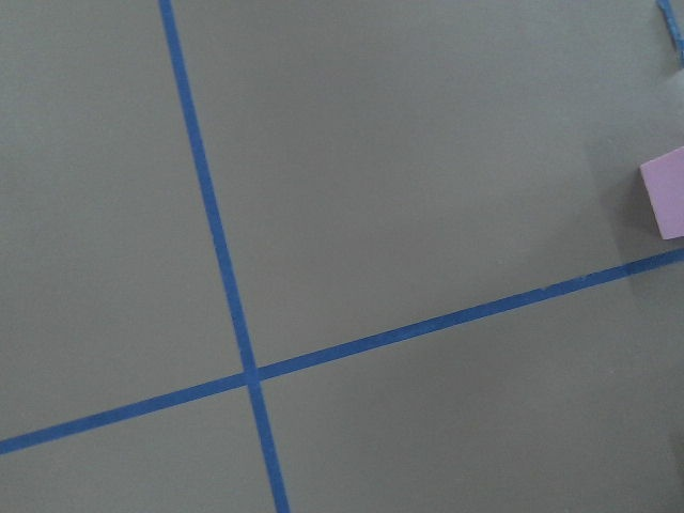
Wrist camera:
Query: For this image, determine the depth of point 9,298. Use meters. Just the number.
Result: 0.385
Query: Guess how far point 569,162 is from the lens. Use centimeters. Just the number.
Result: 40.2
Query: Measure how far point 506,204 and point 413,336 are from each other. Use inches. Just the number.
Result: 5.1
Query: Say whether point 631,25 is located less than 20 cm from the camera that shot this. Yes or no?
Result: No
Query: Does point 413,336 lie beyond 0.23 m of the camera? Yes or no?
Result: Yes
